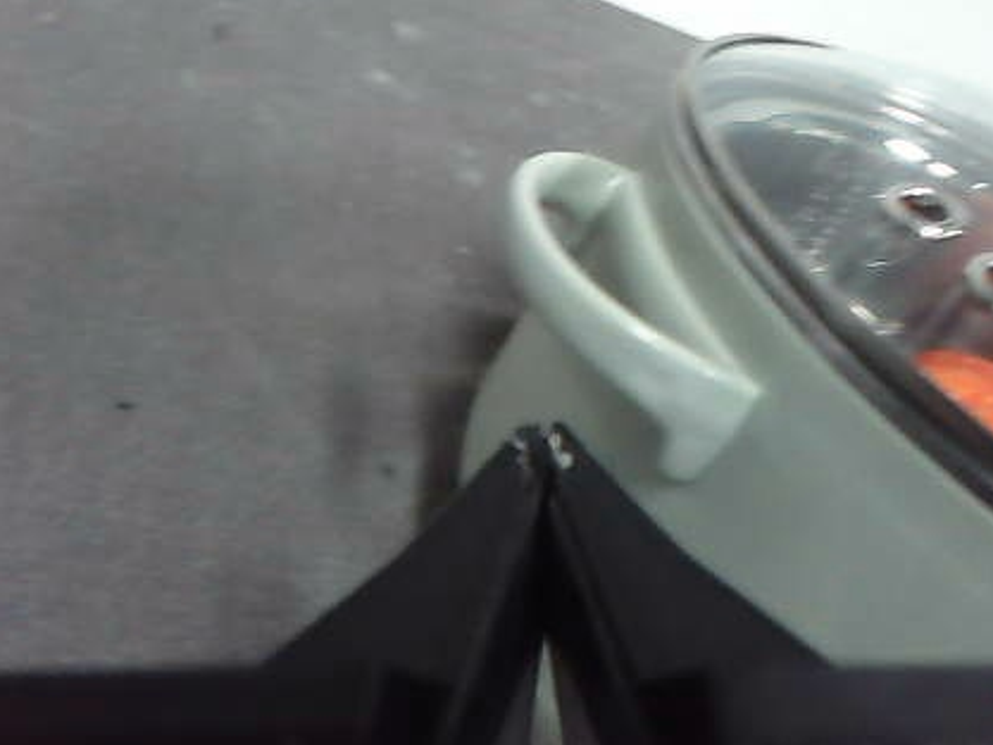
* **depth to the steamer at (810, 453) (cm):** 18.8
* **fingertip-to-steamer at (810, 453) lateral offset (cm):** right by 4.7
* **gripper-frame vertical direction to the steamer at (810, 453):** down
